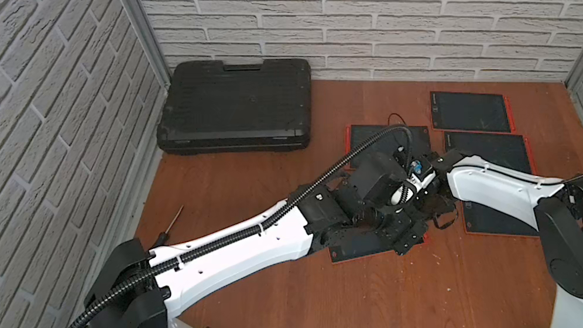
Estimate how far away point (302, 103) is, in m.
1.081
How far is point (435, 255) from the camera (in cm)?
91.0
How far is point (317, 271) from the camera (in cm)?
88.8
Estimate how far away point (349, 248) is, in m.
0.908
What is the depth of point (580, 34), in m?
1.146
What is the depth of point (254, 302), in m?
0.848
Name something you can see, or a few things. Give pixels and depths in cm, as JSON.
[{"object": "red tablet", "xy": [472, 111], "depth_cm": 116.1}, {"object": "red tablet", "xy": [394, 154], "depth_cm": 81.4}, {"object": "black plastic tool case", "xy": [209, 106], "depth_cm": 106.9}]
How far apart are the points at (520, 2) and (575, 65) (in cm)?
28.7
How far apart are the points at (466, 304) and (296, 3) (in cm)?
79.6
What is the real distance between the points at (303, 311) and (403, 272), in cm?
21.9
